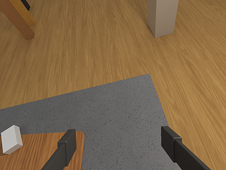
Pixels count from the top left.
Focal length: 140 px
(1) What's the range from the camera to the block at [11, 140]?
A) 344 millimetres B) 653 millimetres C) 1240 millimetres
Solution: A)
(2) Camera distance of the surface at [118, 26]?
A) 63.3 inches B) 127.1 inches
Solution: A)
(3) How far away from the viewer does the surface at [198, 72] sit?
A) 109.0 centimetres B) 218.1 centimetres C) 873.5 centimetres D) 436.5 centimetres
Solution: A)
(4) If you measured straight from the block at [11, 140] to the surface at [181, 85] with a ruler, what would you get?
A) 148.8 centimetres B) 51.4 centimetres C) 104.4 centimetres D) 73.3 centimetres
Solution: C)
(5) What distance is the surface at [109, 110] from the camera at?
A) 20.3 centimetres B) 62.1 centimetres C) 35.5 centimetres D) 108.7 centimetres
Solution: C)
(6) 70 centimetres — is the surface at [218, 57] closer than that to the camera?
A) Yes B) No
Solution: B)
